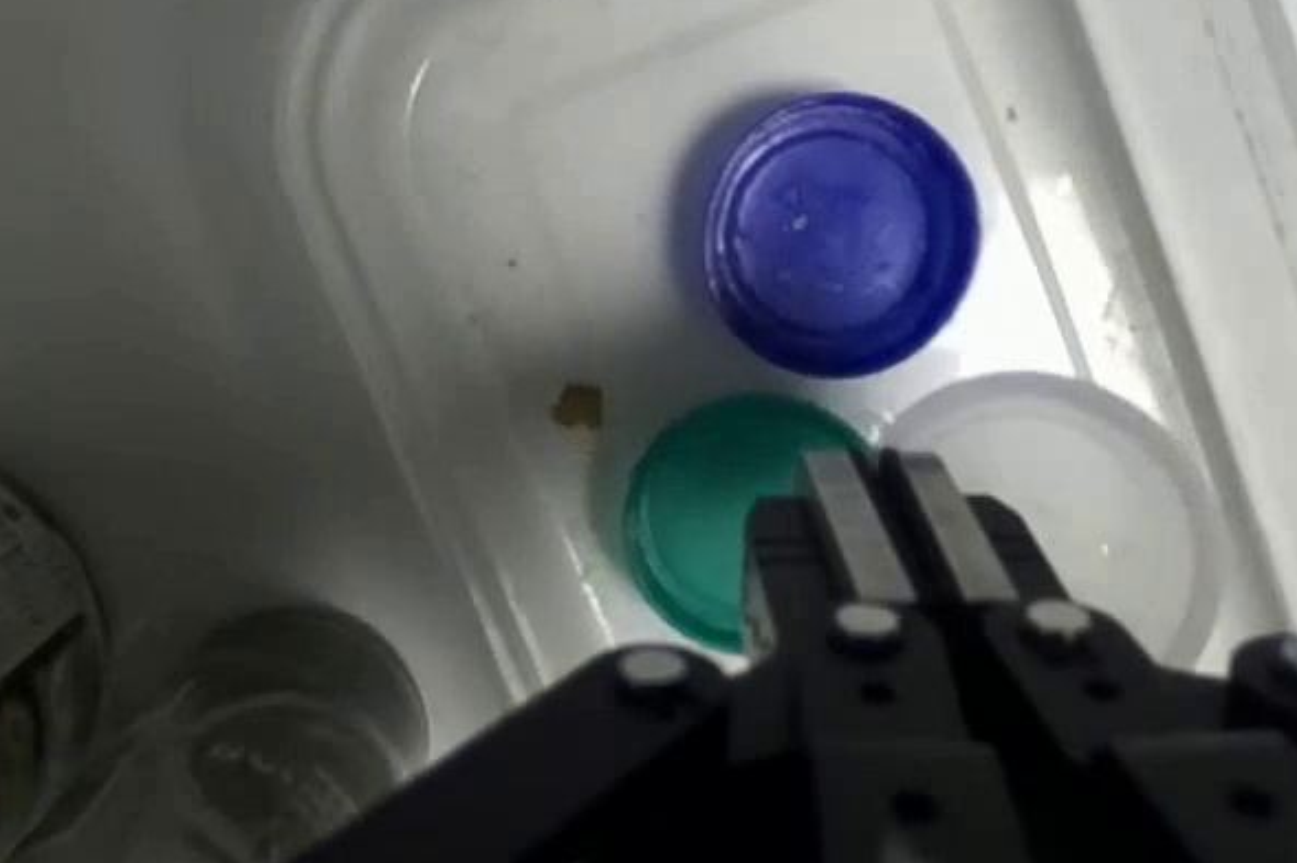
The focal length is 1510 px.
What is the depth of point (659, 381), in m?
0.231
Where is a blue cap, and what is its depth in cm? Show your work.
Pixel: (840, 238)
Endpoints: (841, 93), (841, 377)
Size in the image = 377 - 93 = 284 px
True size ≈ 4.1 cm
Distance = focal length · true size / size in the image = 1510 · 4.1 / 284 = 21.8 cm
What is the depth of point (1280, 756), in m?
0.100
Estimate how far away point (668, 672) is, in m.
0.120
